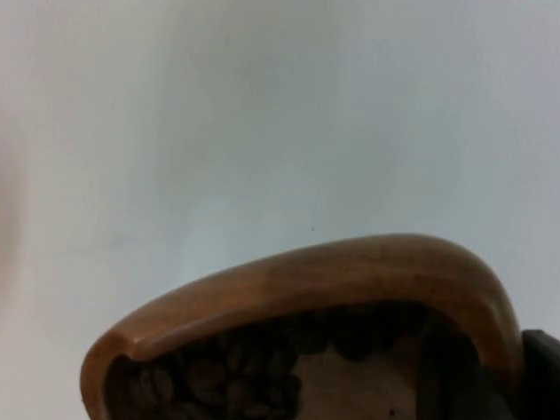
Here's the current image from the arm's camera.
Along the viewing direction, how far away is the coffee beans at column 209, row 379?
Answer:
11.9 cm
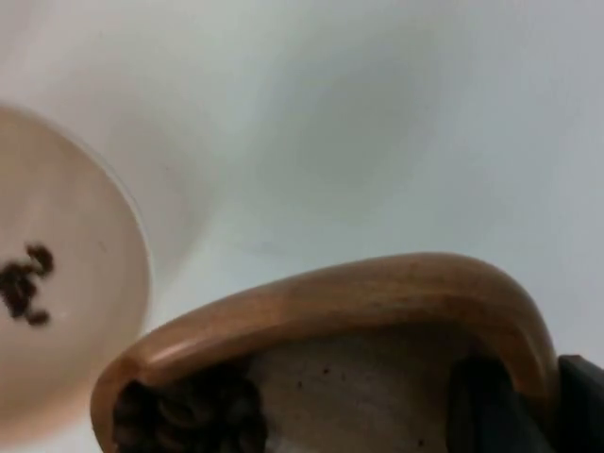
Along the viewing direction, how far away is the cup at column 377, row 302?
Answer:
10.4 cm
